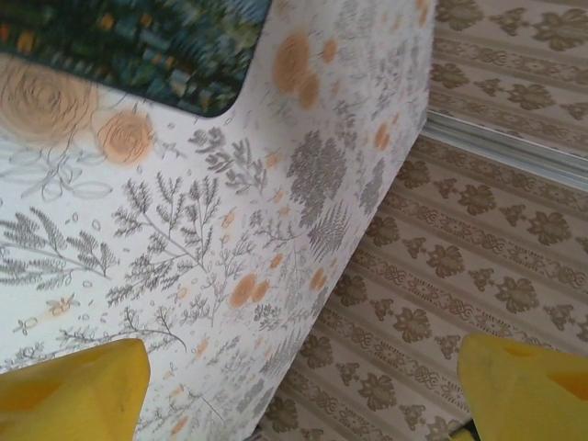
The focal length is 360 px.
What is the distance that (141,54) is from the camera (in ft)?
0.29

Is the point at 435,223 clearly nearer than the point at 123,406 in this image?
No

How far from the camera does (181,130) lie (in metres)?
0.21

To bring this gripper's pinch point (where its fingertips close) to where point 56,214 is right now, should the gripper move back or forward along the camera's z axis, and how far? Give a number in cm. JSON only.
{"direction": "forward", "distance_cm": 7.2}

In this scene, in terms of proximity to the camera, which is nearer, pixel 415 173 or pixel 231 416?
pixel 231 416

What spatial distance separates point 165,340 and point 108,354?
225 mm

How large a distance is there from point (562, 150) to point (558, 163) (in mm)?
26

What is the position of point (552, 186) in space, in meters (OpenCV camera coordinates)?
(0.490, -0.065, 0.679)

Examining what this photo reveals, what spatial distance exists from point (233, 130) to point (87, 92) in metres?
0.10

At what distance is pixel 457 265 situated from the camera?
2.261ft

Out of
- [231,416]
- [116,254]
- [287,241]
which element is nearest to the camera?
[116,254]

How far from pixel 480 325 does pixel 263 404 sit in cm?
41.6

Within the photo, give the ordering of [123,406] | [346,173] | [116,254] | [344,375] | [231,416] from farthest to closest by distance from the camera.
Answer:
[344,375] > [231,416] > [346,173] > [116,254] > [123,406]

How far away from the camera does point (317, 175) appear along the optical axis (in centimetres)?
39.6

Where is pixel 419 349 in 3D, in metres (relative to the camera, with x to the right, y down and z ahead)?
(0.228, 0.240, 0.665)

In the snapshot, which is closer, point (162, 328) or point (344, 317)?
point (162, 328)

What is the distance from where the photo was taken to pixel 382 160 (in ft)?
1.93

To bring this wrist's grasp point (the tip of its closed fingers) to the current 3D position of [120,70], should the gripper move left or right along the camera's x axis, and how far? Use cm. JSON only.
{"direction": "left", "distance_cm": 4.4}

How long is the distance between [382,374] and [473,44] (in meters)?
0.58

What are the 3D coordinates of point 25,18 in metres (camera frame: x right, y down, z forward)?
(-0.051, -0.038, 0.067)

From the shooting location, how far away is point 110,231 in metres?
0.20

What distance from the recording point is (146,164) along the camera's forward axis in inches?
7.75

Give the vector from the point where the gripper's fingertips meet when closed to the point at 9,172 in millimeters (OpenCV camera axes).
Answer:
(-117, -54, 48)

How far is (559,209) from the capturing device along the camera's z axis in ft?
2.18

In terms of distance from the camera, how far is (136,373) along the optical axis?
0.09 meters

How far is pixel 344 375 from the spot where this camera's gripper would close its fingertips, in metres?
0.66

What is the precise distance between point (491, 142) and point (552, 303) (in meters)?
0.32
